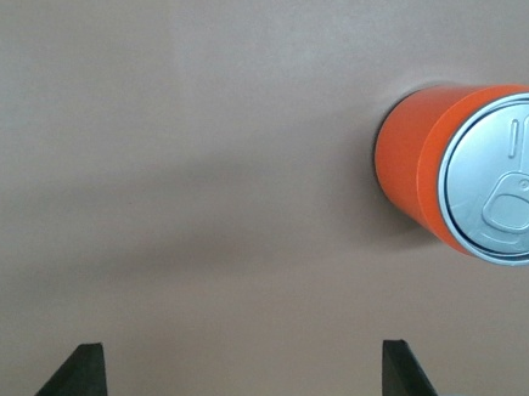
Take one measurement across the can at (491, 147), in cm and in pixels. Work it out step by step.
Physical size ≈ 17.0 cm
Edge pixels: (491, 85), (491, 261)
Apparent size = 261 - 85 = 176 px
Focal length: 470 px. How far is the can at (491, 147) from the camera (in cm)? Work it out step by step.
Depth = focal length × physical size / apparent size = 470 × 17.0 / 176 = 45.4 cm
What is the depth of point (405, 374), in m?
0.124
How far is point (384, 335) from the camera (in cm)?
68.7
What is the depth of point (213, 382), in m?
0.690
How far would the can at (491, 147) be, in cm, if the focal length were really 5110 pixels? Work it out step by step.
Depth = focal length × physical size / apparent size = 5110 × 17.0 / 176 = 493.6 cm
